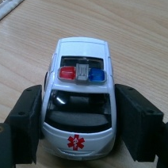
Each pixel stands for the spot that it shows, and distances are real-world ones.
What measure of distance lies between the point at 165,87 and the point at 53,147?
93mm

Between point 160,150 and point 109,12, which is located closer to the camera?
point 160,150

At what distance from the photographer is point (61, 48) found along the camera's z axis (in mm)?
88

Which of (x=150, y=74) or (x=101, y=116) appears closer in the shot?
(x=101, y=116)

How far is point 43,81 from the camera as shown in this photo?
124 mm

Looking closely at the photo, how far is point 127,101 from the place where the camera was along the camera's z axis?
80 mm

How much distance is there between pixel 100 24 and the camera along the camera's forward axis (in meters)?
0.16

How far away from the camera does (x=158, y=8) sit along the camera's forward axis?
180 millimetres

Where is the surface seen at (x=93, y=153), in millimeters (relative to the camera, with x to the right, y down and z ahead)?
(4, 30, 76)

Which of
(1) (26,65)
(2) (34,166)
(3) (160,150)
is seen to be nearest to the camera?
(3) (160,150)

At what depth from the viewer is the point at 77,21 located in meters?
0.16

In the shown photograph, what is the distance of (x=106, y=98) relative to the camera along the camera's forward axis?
0.08 metres

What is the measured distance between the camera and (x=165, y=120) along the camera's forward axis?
0.12 m

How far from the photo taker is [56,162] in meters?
0.10

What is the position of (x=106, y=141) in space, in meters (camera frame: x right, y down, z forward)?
(0.010, 0.025, 0.077)

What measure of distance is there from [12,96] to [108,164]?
0.248ft

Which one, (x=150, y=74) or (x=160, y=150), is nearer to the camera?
(x=160, y=150)

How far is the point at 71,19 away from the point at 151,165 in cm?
13.3

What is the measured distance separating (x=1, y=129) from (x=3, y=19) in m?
0.13

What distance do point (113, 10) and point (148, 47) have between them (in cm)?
5.4

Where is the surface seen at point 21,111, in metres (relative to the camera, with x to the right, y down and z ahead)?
(-0.026, 0.011, 0.067)

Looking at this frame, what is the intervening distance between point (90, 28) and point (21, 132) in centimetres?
11.9

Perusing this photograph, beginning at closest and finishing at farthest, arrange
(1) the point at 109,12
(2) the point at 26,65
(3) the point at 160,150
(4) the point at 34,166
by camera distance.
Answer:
(3) the point at 160,150, (4) the point at 34,166, (2) the point at 26,65, (1) the point at 109,12
